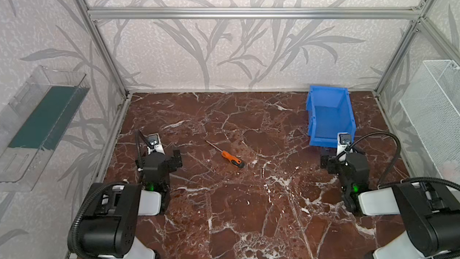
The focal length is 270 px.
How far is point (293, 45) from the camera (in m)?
1.102
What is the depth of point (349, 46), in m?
1.111
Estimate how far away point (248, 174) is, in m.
0.972
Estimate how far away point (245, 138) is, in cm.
107.2
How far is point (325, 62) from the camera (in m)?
1.169
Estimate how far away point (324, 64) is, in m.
1.180
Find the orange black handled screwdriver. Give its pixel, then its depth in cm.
(233, 159), 98.1 cm
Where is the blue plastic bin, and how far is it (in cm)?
(329, 113), 114.8 cm
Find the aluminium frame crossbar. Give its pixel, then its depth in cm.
(411, 13), 96.0 cm
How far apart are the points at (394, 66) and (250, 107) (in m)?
0.633
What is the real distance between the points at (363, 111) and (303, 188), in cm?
48.0
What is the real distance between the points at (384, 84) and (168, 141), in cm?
98.6
